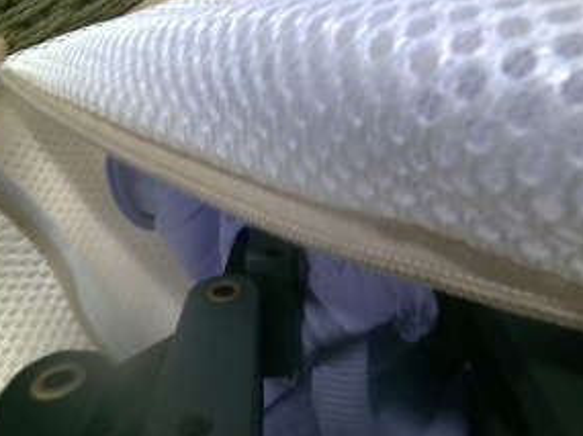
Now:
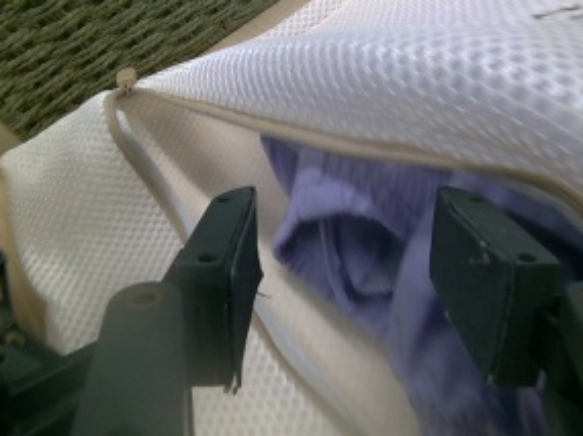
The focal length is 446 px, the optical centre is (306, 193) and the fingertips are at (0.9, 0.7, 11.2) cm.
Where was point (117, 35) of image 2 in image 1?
out of view
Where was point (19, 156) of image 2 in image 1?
out of view
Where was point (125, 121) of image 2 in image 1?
out of view
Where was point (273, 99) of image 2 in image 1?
[165, 108]
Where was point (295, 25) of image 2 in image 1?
out of view
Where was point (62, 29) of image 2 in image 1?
out of view
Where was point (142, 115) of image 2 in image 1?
[16, 107]
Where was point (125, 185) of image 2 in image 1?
out of view
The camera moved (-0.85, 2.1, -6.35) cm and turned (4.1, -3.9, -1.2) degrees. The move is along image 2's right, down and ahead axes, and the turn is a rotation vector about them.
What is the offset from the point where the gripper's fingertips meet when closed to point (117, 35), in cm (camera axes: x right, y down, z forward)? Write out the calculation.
Same point in image 1: out of view, so can't triangulate
Depth by eye: about 25.8 cm
Right of the camera = (x - centre x) * depth / focal length = (117 - 306) * 25.8 / 446 = -10.9 cm
Down from the camera = (y - centre y) * depth / focal length = (35 - 193) * 25.8 / 446 = -9.1 cm
From the fingertips = (right, down, depth) - fingertips = (-10.9, -9.1, 25.8) - (0.9, 0.7, 11.2) = (-11.8, -9.8, 14.6) cm
Between the fingers? no
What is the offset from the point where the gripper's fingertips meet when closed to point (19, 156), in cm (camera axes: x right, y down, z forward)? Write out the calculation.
Same point in image 1: out of view, so can't triangulate
Depth by eye: about 24.2 cm
Right of the camera = (x - centre x) * depth / focal length = (19 - 306) * 24.2 / 446 = -15.6 cm
Down from the camera = (y - centre y) * depth / focal length = (156 - 193) * 24.2 / 446 = -2.0 cm
From the fingertips = (right, down, depth) - fingertips = (-15.6, -2.0, 24.2) - (0.9, 0.7, 11.2) = (-16.5, -2.7, 13.0) cm
Between the fingers? no
